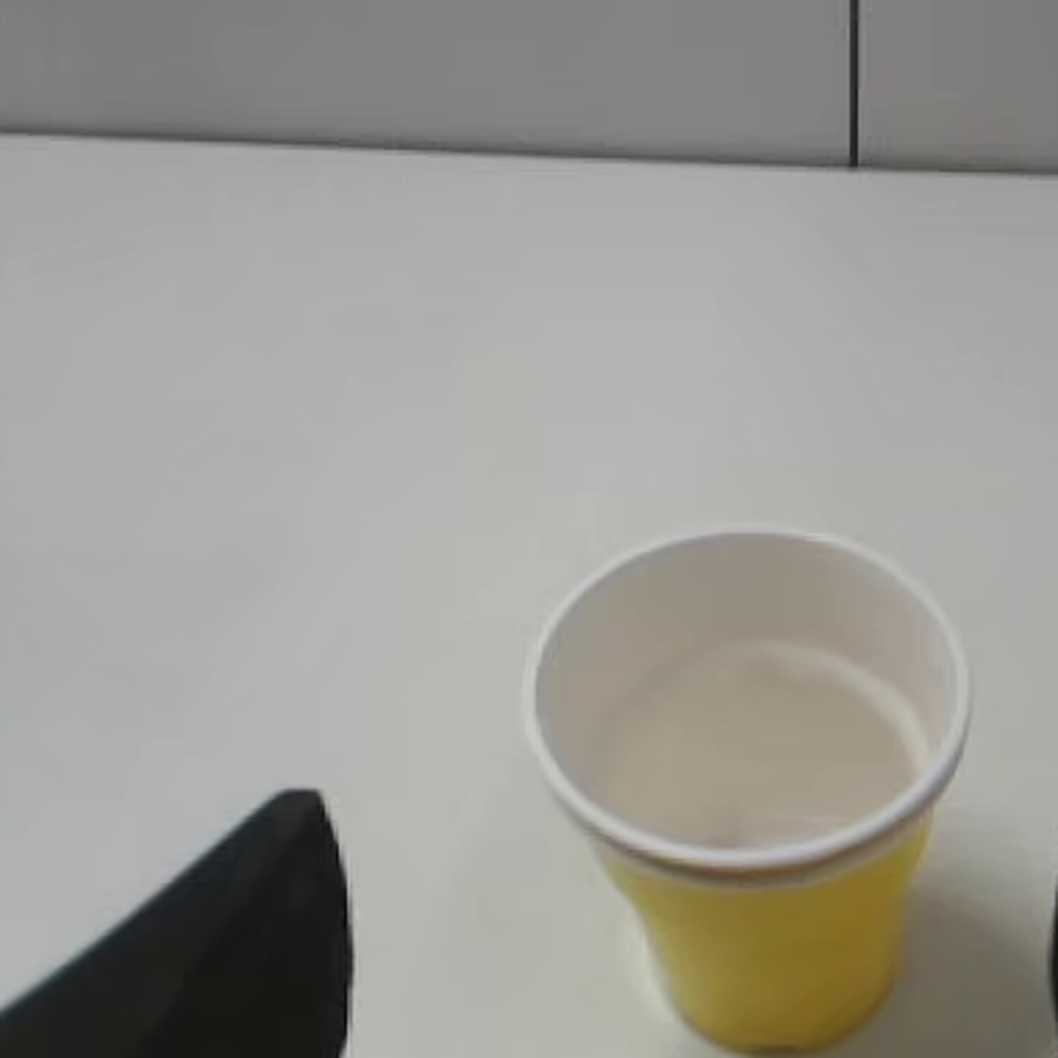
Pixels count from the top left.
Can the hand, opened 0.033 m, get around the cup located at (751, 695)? No
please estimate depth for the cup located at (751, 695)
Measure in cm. 25.2 cm or so.
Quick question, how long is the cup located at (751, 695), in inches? Looks like 3.5 in.
